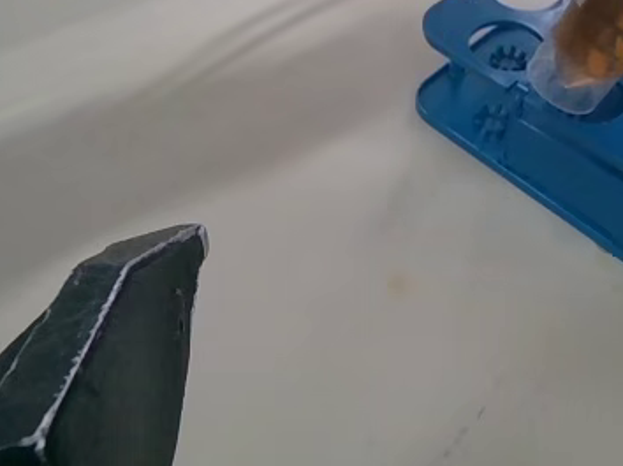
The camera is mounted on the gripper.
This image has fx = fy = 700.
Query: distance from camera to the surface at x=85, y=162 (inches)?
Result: approximately 11 in
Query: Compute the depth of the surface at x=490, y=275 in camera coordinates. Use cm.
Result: approximately 25 cm
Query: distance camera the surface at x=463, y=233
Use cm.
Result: approximately 26 cm
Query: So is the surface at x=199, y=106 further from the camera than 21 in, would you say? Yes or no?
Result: no
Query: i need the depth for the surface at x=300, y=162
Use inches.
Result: approximately 11 in
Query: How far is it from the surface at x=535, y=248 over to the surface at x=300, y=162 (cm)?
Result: approximately 10 cm
